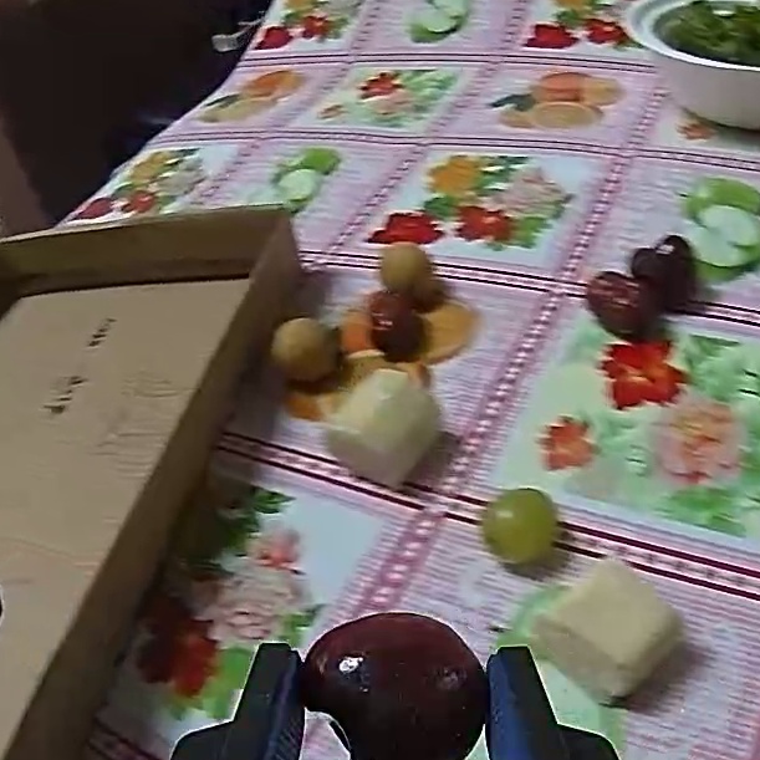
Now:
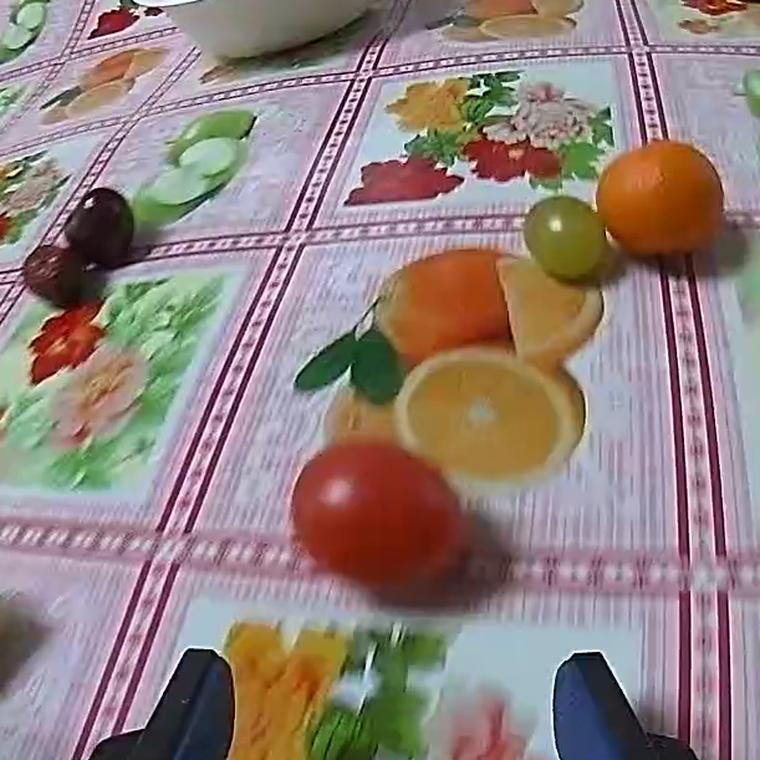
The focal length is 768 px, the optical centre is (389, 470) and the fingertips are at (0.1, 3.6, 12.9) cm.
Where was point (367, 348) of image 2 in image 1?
out of view
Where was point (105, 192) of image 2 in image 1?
[682, 242]
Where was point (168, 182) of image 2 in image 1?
[697, 238]
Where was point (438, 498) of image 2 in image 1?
out of view
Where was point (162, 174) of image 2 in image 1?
[686, 228]
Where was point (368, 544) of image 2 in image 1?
out of view
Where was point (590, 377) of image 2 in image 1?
out of view
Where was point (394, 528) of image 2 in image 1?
out of view
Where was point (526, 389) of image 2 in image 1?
out of view
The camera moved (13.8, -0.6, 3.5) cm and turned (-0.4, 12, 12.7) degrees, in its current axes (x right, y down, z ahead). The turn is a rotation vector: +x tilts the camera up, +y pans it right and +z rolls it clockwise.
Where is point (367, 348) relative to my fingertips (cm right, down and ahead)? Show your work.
In image 1: out of view, so can't triangulate
Estimated depth ≈ 21.0 cm
Right of the camera = (x − centre x) × depth ÷ focal length = (367 − 389) × 21.0 ÷ 768 = -0.6 cm
Down from the camera = (y − centre y) × depth ÷ focal length = (348 − 470) × 21.0 ÷ 768 = -3.3 cm
From the fingertips = (right, down, depth) − fingertips = (-0.6, -3.3, 21.0) − (0.1, 3.6, 12.9) = (-0.7, -6.9, 8.1) cm
Between the fingers? no
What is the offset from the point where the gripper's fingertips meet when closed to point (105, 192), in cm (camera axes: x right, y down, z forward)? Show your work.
In image 1: (682, 242)
Lens distortion: too large to triangulate
Estimated depth ≈ 25.8 cm
Right of the camera ≈ -10.6 cm
Down from the camera ≈ -10.3 cm
From the fingertips = (right, down, depth) − fingertips = (-10.6, -10.3, 25.8) − (0.1, 3.6, 12.9) = (-10.7, -13.9, 12.9) cm
Between the fingers? no
